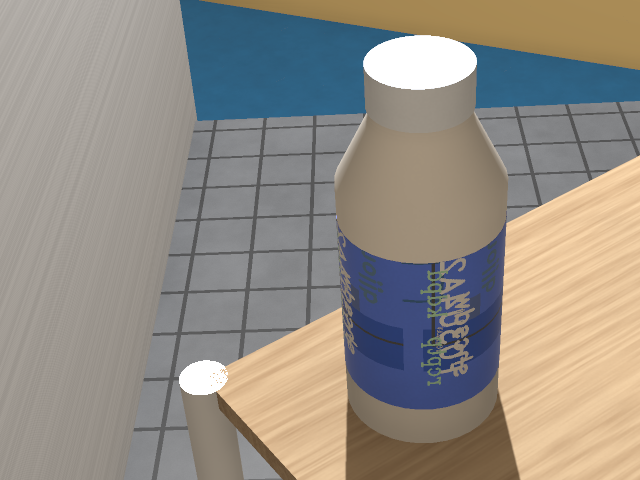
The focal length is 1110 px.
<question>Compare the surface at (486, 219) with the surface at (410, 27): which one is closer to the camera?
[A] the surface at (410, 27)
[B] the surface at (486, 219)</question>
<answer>[B]</answer>
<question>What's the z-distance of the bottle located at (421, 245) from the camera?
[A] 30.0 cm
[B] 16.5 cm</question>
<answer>[A]</answer>
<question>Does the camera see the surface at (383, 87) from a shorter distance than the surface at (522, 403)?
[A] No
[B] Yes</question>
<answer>[B]</answer>
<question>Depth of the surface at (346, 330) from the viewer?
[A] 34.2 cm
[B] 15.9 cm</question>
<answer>[A]</answer>
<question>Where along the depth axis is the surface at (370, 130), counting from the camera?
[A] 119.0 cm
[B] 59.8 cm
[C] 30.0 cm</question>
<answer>[C]</answer>
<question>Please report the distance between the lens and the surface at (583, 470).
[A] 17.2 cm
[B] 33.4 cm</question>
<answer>[B]</answer>
